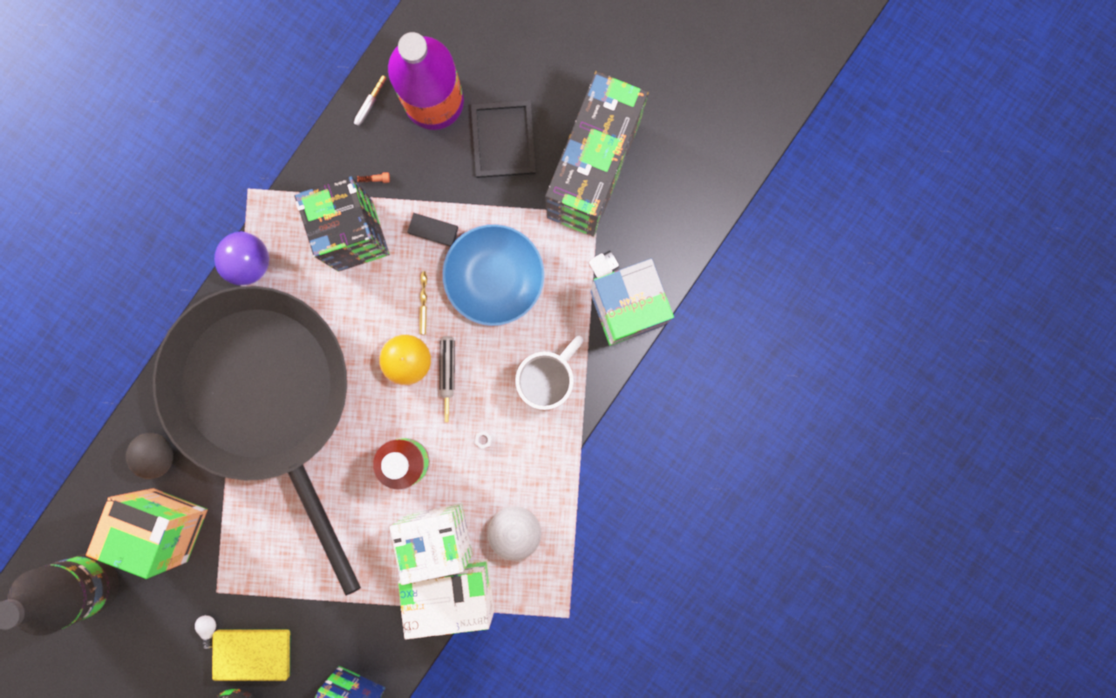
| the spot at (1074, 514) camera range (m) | 2.63 |
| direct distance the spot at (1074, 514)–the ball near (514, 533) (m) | 1.15 |
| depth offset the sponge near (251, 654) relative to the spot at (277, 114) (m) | -0.70 |
